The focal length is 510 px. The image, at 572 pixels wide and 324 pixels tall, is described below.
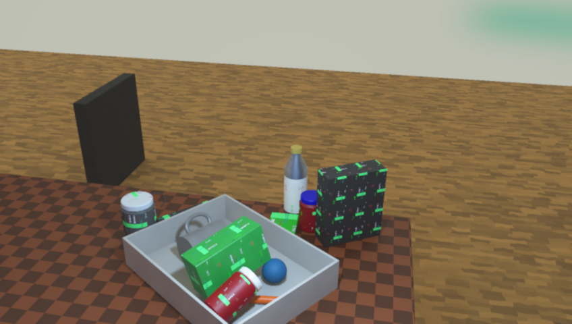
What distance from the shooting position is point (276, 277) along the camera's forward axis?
3.690ft

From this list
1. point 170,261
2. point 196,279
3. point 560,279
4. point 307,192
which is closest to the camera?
point 196,279

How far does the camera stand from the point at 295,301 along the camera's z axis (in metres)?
1.047

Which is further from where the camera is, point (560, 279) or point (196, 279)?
point (560, 279)

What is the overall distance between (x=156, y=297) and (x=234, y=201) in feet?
1.082

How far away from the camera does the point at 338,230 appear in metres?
1.276

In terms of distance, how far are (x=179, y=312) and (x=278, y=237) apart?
0.976 feet

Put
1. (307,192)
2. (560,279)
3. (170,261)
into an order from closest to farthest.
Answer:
(170,261) → (307,192) → (560,279)

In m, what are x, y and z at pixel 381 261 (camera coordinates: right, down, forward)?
(0.230, 0.240, 1.238)

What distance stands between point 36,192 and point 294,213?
0.774 metres

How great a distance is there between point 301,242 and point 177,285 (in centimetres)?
30.2

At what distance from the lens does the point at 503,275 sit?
8.256 ft

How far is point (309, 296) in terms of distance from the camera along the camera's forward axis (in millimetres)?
1080

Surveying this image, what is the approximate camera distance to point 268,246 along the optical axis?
50.55 inches

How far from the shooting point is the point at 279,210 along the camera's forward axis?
144.3 centimetres

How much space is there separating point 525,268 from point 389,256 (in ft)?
5.381

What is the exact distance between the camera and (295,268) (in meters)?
1.203

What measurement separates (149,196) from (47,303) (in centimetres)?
32.2

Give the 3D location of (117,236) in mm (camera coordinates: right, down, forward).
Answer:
(-434, 192, 1318)

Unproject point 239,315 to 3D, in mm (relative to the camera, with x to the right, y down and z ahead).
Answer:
(-96, 318, 1063)

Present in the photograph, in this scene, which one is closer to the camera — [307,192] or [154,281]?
[154,281]

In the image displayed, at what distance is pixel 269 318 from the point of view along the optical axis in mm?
1000
